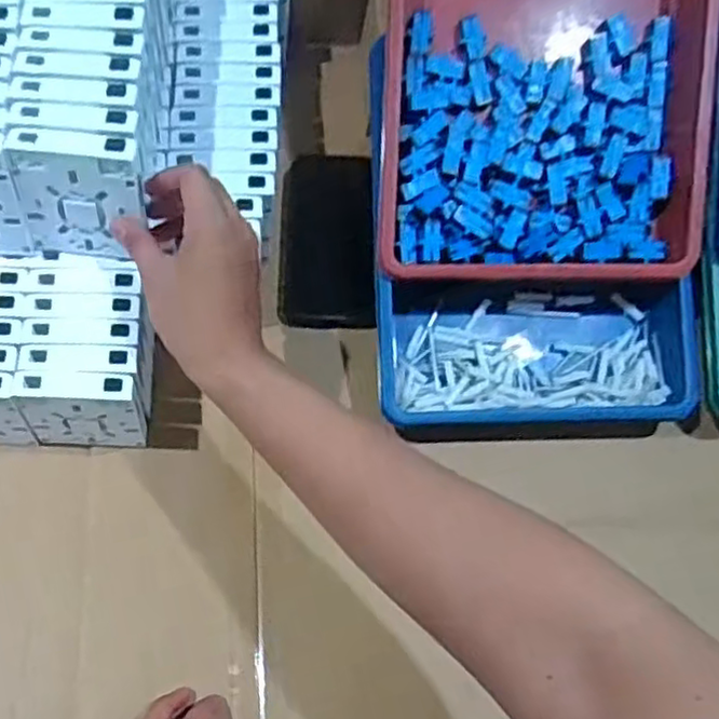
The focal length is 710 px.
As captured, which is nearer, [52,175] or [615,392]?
[52,175]

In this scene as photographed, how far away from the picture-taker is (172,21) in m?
0.642

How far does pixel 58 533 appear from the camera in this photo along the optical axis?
0.514 meters

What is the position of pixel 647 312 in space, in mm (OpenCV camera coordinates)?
(219, -26, 643)

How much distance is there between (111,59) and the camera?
0.502 meters

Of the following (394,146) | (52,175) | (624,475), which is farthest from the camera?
(624,475)

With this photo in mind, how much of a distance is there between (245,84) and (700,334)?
404 mm

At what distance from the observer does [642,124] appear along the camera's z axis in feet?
2.095

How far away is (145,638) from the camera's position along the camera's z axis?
19.15 inches

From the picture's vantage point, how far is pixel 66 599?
0.493 metres

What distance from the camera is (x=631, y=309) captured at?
2.125 ft

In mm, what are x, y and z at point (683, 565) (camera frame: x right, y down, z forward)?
(261, 178, 624)

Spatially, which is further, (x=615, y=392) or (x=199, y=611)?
(x=615, y=392)

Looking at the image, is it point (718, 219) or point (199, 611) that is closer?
point (199, 611)

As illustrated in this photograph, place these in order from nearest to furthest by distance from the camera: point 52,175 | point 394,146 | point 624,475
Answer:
point 52,175 < point 394,146 < point 624,475

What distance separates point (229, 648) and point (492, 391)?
0.291 meters

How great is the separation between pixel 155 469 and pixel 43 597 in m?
0.135

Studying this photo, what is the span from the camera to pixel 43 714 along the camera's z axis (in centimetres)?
45.1

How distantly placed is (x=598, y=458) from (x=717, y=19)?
0.323 m

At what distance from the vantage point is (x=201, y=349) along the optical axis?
44.8cm

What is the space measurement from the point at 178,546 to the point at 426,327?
0.269 m

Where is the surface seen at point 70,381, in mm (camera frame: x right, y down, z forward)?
(-206, 16, 480)

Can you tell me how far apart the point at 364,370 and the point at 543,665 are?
1.046 ft
